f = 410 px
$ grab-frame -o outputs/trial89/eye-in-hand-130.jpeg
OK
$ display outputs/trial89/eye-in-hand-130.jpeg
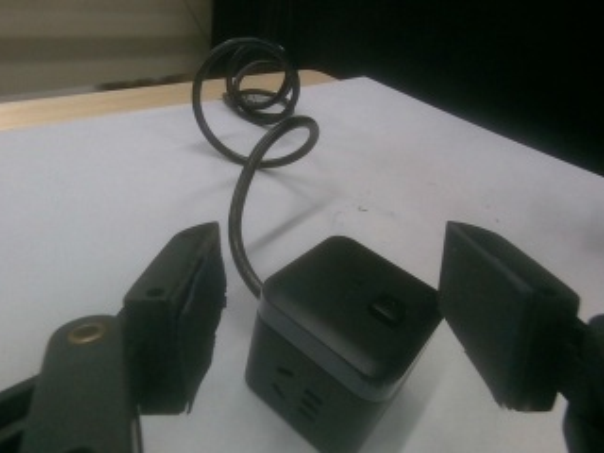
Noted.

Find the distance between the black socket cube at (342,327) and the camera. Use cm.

Roughly 14.4 centimeters.

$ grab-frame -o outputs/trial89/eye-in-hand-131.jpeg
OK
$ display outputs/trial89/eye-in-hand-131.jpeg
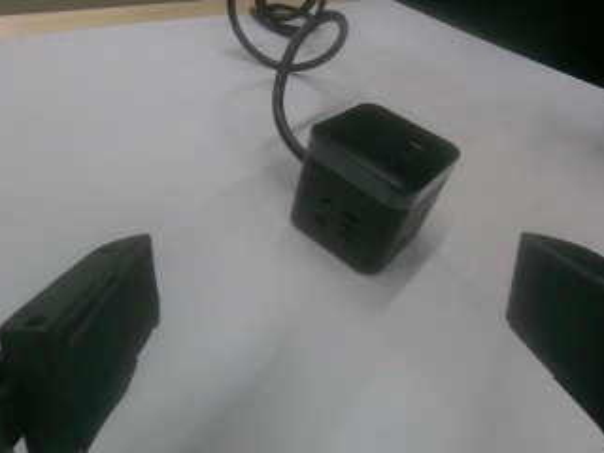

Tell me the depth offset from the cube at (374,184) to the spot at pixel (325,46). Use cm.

25.8 centimeters farther.

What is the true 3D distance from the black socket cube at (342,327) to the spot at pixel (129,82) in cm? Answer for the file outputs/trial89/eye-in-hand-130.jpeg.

Just about 161.2 centimeters.

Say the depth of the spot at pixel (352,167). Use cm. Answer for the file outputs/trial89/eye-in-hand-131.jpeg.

Somewhere near 18.1 centimeters.

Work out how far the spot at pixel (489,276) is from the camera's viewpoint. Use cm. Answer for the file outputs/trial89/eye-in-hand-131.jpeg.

22.9 centimeters from the camera.

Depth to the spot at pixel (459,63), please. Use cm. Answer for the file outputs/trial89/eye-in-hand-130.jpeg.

Roughly 85.0 centimeters from the viewpoint.

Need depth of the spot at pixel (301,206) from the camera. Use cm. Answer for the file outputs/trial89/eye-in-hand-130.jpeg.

Estimated at 30.9 centimeters.

